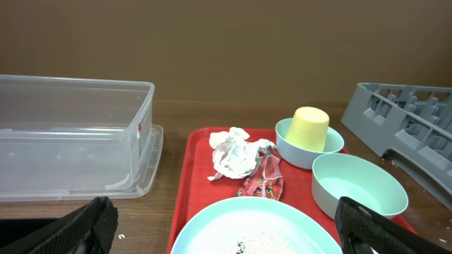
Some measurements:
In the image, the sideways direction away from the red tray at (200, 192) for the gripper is right.
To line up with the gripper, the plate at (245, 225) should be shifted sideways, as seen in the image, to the left.
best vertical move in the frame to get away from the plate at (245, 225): up
